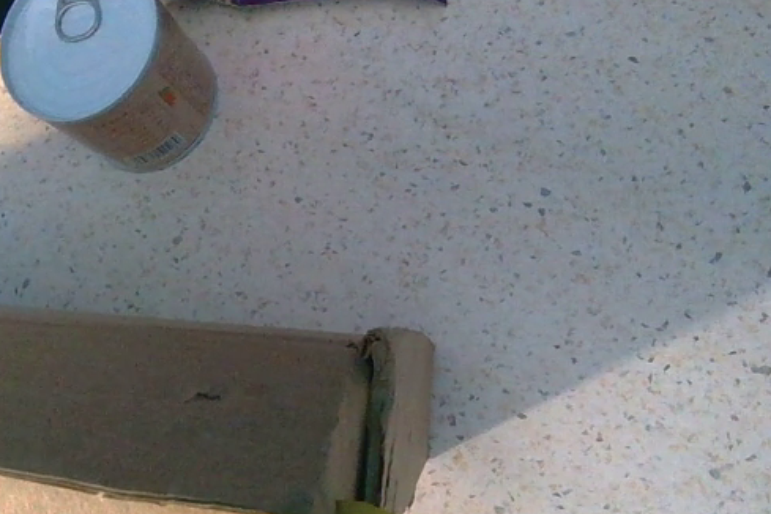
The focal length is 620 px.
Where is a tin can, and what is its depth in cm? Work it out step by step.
Location: (104, 65)
Edge pixels: (51, 125), (165, 11)
Size in the image = sqrt((165 - 51)**2 + (125 - 11)**2) = 161 px
True size ~ 6.6 cm
Distance = focal length * true size / size in the image = 620 * 6.6 / 161 = 25.4 cm
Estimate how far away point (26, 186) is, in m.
0.325
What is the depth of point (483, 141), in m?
0.275
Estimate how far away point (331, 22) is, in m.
0.300
